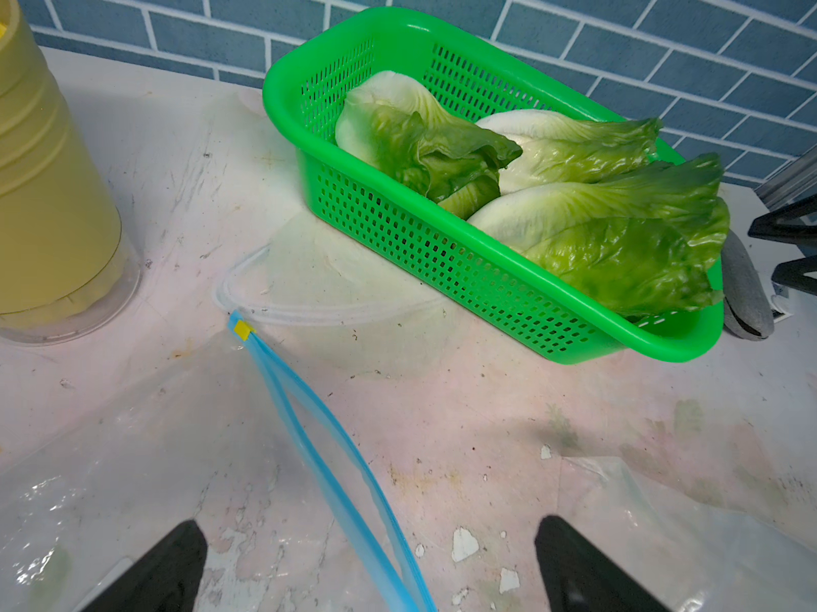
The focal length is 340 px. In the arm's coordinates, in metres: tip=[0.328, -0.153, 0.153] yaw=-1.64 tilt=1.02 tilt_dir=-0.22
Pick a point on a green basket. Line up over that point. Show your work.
Green basket: at (480, 83)
Where the gripper would land: (314, 533)
Offset right in the image ≈ 0.130 m
Offset up in the image ≈ 0.377 m
Image right, in the arm's axes = (cos(yaw), sin(yaw)) = (cos(-1.64), sin(-1.64)) = (-0.069, -0.998)
Image up, in the arm's axes = (-sin(yaw), cos(yaw)) = (0.998, -0.069)
Move = offset right · image right + offset up · image up = 0.130 · (-0.069, -0.998) + 0.377 · (0.998, -0.069) = (0.367, -0.156) m
Goal = tip + move = (0.328, -0.153) + (0.367, -0.156) = (0.695, -0.309) m
Distance to move = √(0.367² + (-0.156)²) = 0.399 m
Lined up before the move (within 0.02 m)? 0.399 ≥ 0.02, so no
